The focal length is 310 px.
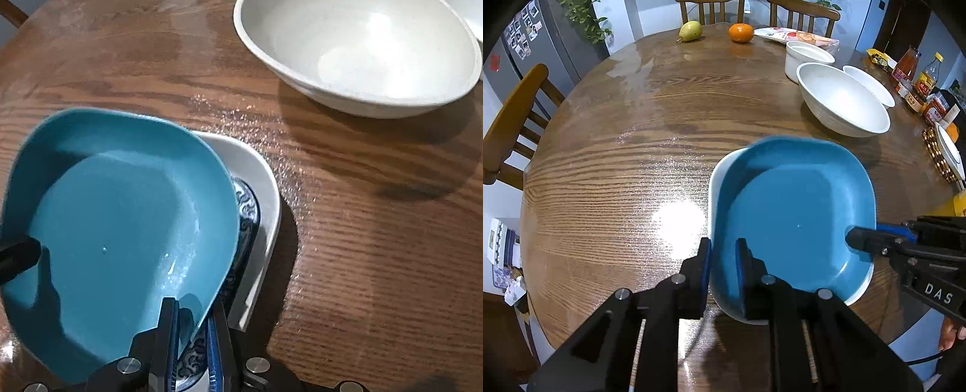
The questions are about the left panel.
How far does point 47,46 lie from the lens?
317mm

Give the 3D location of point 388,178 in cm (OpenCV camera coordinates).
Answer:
(8.5, -1.2, 16.1)

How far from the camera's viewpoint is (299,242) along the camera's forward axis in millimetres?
157

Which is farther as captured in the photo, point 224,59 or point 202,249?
point 224,59

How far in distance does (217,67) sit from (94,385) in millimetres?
219

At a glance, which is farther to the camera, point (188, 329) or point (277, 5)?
point (277, 5)

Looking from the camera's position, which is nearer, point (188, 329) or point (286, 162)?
point (188, 329)

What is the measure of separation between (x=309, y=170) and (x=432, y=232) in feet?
0.261

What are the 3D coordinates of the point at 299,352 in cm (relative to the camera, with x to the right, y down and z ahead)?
(3.1, 7.5, 13.4)

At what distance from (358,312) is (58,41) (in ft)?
1.417

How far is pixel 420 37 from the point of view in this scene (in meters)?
0.157

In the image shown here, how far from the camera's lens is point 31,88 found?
0.279 meters

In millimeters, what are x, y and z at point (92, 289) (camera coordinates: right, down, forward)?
(-75, 47, 136)

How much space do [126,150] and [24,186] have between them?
65mm

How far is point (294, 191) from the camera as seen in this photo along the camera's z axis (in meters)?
0.168

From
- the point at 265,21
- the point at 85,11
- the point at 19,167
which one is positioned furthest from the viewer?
the point at 85,11

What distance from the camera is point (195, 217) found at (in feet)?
0.455

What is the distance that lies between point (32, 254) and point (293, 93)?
7.49 inches

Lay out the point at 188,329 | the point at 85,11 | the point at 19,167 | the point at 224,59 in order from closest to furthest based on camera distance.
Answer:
the point at 188,329, the point at 19,167, the point at 224,59, the point at 85,11

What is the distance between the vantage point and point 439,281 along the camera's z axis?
0.134 meters

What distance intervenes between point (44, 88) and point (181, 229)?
262 mm

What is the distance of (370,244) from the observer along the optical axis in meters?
0.149

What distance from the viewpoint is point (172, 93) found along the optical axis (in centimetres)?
21.8
